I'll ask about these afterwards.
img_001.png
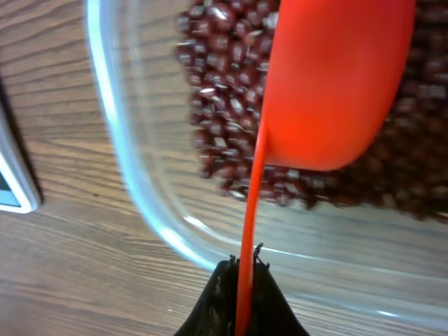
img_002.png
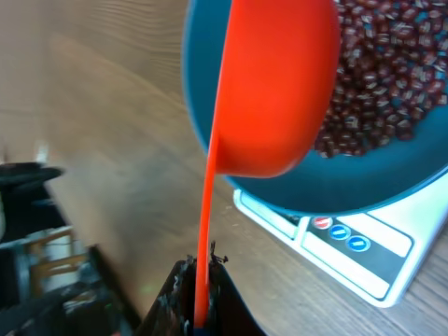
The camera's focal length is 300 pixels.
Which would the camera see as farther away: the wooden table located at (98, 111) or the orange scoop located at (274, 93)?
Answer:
The wooden table
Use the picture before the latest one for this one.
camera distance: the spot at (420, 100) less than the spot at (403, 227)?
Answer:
Yes
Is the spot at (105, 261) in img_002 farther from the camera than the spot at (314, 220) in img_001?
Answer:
Yes
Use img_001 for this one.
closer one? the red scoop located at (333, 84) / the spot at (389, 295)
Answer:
The red scoop located at (333, 84)
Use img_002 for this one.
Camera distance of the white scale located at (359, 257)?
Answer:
About 8 inches
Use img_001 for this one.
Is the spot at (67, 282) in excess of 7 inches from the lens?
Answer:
Yes
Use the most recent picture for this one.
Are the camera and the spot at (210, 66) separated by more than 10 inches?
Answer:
No
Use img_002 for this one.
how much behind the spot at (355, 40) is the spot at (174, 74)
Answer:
About 8 inches
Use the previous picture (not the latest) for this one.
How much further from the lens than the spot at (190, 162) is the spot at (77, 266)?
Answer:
About 4 inches
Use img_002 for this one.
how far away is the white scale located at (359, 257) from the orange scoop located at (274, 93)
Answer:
About 7 inches
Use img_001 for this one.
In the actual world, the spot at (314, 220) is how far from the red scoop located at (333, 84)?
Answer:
About 4 inches
